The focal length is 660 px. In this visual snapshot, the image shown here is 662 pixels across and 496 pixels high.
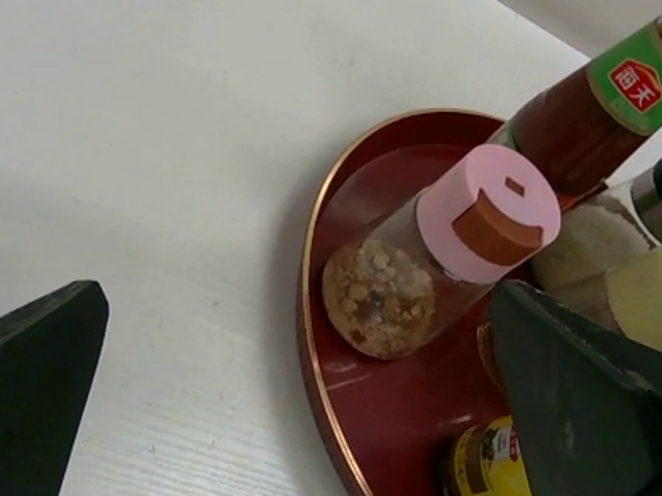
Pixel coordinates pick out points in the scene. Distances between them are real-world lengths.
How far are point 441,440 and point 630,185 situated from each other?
17.4 cm

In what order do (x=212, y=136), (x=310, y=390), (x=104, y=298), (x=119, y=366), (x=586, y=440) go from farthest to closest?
(x=212, y=136)
(x=310, y=390)
(x=119, y=366)
(x=104, y=298)
(x=586, y=440)

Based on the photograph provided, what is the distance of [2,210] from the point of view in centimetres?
26.8

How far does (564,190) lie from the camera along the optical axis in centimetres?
31.1

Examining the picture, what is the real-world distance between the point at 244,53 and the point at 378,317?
7.15 inches

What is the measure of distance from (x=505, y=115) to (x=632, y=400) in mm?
422

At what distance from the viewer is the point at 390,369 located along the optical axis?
1.057 feet

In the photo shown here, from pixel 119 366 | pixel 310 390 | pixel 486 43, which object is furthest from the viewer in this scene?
pixel 486 43

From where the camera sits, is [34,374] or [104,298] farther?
[104,298]

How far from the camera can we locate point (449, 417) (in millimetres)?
326

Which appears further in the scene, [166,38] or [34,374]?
[166,38]

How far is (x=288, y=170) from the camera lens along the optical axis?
0.355 metres

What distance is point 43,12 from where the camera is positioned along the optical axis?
0.323 meters

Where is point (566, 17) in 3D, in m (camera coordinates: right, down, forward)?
(0.215, -0.211, 0.599)

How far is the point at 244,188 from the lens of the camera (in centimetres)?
33.4

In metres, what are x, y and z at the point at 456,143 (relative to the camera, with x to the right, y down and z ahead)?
(0.080, -0.068, 0.424)

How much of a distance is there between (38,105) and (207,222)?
0.094m

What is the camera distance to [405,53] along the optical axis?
456mm

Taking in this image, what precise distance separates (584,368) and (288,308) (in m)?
0.223

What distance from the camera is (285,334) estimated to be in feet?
1.007

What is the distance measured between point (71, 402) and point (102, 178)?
18.4 centimetres

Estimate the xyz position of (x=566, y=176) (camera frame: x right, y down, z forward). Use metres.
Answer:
(0.108, -0.033, 0.305)
